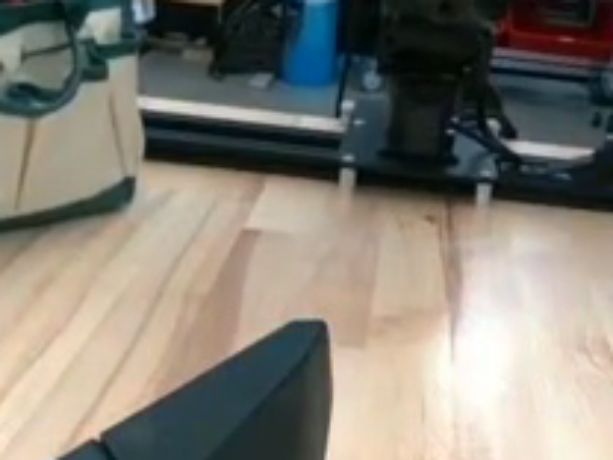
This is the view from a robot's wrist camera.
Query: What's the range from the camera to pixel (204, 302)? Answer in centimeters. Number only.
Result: 56.0
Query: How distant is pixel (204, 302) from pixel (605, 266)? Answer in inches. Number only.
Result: 10.9
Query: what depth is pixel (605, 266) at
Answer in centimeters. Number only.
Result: 64.4
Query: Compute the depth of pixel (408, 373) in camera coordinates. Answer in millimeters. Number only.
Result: 495
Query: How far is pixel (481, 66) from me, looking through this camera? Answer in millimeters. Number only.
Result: 735
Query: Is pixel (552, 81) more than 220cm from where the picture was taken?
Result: yes
